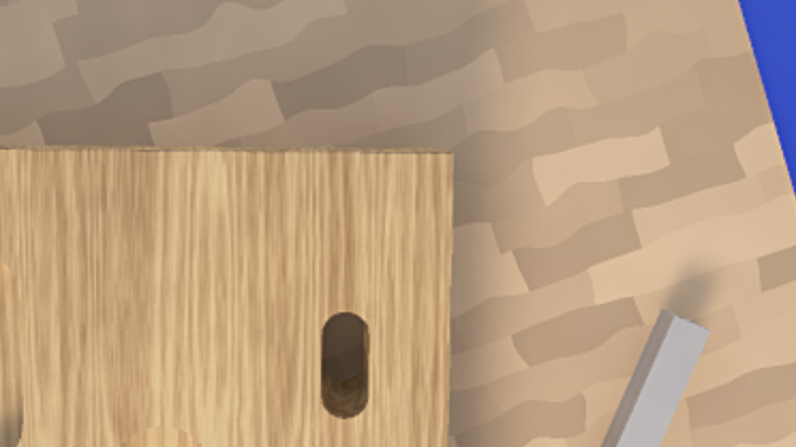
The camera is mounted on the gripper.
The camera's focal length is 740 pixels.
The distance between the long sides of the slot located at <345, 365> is 1.3 centimetres.
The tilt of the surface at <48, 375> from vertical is 90 deg.
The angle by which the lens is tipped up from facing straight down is 9 deg.
